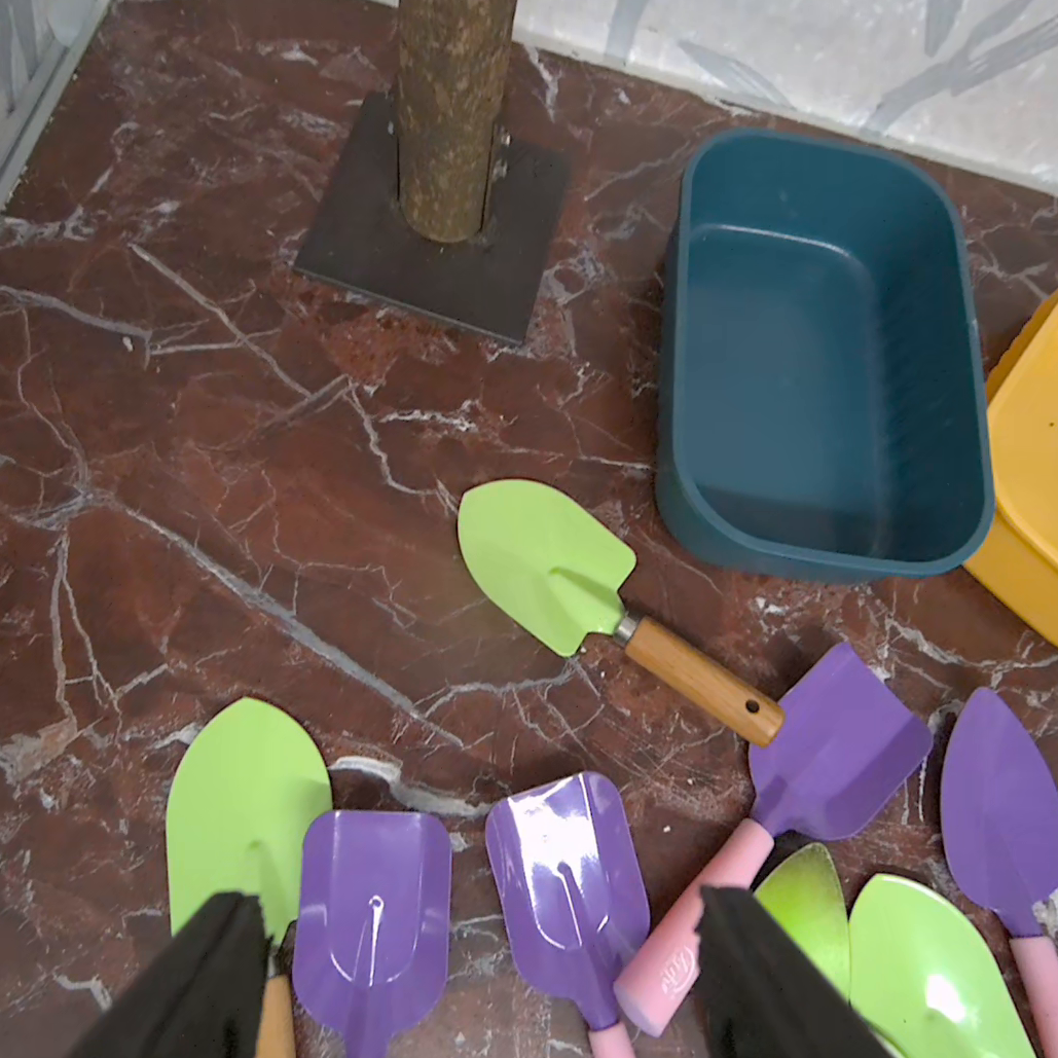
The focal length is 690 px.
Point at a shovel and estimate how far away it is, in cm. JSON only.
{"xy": [546, 560], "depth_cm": 37.8}
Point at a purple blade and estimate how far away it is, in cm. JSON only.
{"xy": [1006, 831], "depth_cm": 36.1}
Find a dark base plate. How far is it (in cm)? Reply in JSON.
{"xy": [471, 283], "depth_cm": 42.4}
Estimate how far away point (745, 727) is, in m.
0.335
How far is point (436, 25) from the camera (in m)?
0.308
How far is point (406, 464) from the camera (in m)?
0.389
